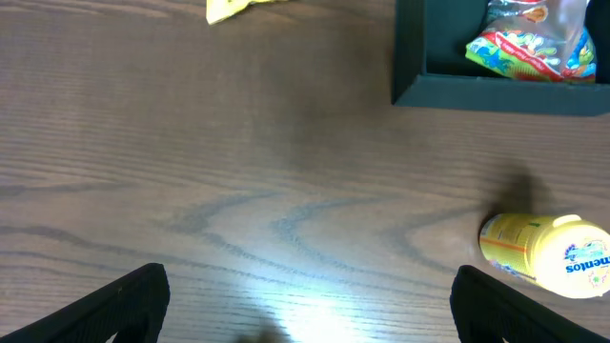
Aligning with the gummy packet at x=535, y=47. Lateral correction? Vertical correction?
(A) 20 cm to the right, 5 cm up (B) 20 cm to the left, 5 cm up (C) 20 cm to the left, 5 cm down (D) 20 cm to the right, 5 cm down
A
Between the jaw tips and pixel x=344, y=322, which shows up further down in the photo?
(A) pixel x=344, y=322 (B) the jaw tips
A
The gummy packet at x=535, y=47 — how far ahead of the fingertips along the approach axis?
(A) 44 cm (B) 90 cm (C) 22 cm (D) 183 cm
C
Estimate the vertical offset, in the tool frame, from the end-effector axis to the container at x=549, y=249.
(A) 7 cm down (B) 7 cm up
A
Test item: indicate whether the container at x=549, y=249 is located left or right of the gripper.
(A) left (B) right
B
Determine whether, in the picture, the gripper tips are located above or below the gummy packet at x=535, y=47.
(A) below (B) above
A
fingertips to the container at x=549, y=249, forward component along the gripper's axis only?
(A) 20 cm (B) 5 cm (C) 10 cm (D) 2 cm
C
